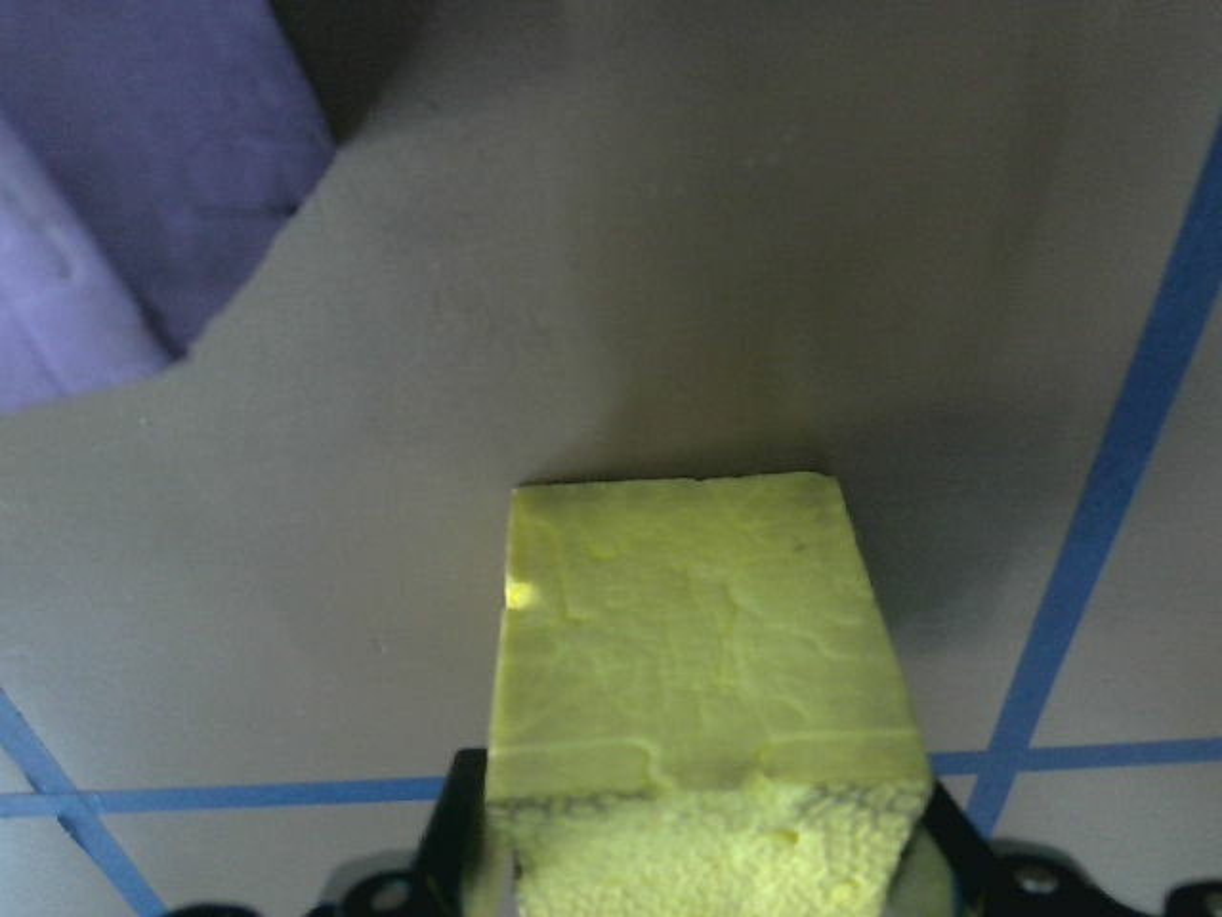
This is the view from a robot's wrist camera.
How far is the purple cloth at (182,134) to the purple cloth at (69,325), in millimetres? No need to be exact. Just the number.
23

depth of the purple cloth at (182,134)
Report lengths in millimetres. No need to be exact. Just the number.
86

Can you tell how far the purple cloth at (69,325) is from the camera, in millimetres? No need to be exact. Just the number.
76

